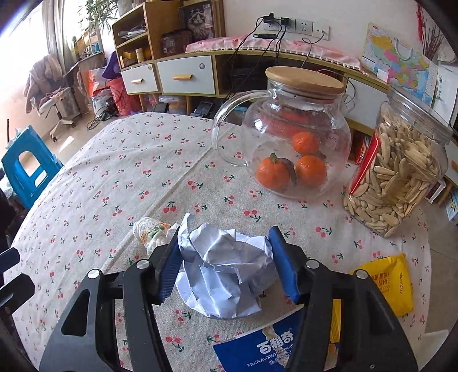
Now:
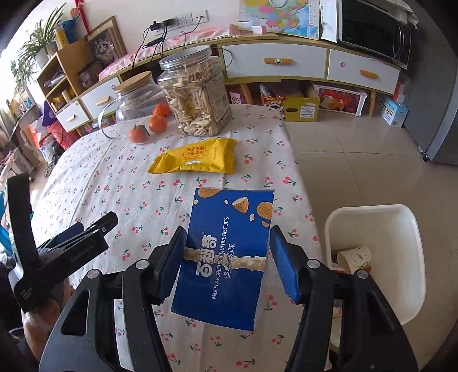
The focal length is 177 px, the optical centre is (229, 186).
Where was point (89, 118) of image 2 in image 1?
[158, 88]
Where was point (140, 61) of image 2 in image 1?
[246, 51]
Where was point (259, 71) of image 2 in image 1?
[373, 123]
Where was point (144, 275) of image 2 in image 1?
on the gripper
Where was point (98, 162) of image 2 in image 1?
[177, 182]
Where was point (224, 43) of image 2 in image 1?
[353, 75]
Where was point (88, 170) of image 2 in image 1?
[152, 185]
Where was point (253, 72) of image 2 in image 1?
[368, 121]
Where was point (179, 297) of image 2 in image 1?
on the gripper
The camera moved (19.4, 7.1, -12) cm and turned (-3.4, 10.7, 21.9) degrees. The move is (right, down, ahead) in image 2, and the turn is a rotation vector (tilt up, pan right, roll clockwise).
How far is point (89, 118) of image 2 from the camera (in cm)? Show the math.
Same point in image 1: (158, 88)
Lens distortion: too large to triangulate
Estimated depth ~ 85.0 cm
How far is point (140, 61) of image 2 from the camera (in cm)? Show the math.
Same point in image 1: (246, 51)
Lens distortion: too large to triangulate
Estimated depth ~ 62.1 cm
